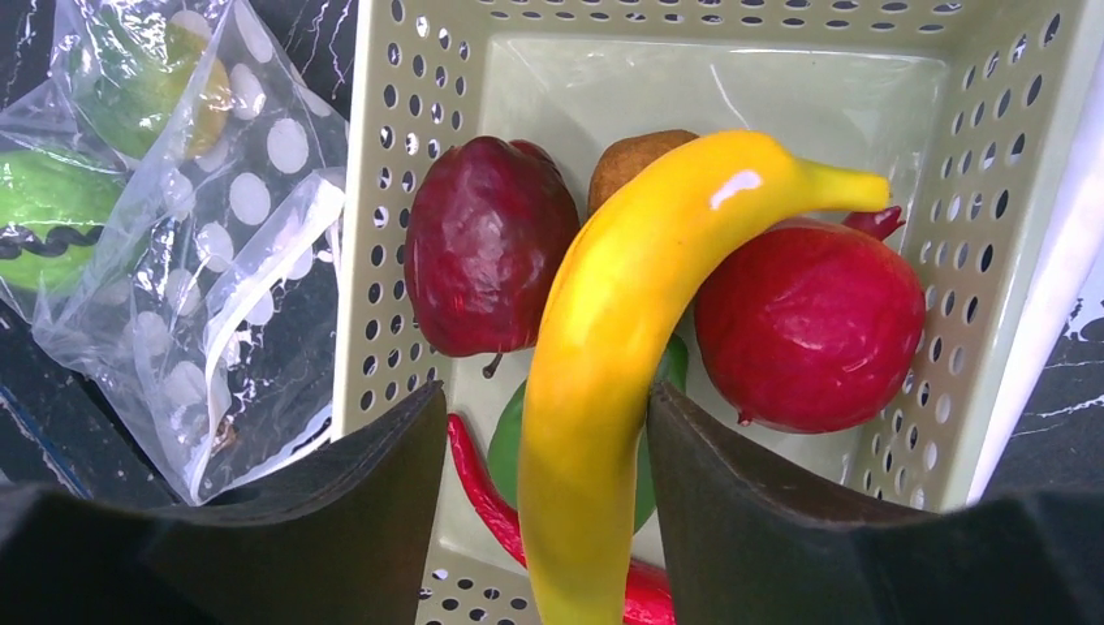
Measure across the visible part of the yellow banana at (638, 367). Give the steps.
Physical size ~ 12.4 cm
Opposite edges: (525, 546), (780, 144)
Size in the image = sqrt((780 - 525)**2 + (546 - 144)**2) = 476 px
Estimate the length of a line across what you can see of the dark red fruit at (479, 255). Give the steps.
Physical size ~ 8.3 cm
Opposite edges: (442, 353), (520, 151)
Size in the image = sqrt((520 - 442)**2 + (353 - 151)**2) = 217 px
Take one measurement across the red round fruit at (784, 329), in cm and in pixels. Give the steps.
Physical size ~ 7.0 cm
Opposite edges: (700, 344), (924, 307)
Size in the image = sqrt((924 - 700)**2 + (344 - 307)**2) = 227 px
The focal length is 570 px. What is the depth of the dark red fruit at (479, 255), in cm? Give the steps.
Depth = focal length * physical size / size in the image = 570 * 8.3 / 217 = 21.8 cm
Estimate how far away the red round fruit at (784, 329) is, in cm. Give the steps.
Depth = focal length * physical size / size in the image = 570 * 7.0 / 227 = 17.6 cm
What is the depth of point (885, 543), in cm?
4.4
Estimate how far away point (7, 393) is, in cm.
42.5
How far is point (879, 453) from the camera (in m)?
0.208
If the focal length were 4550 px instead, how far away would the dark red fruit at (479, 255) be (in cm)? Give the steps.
Depth = focal length * physical size / size in the image = 4550 * 8.3 / 217 = 174.0 cm
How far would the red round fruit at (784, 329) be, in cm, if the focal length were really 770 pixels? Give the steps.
Depth = focal length * physical size / size in the image = 770 * 7.0 / 227 = 23.7 cm
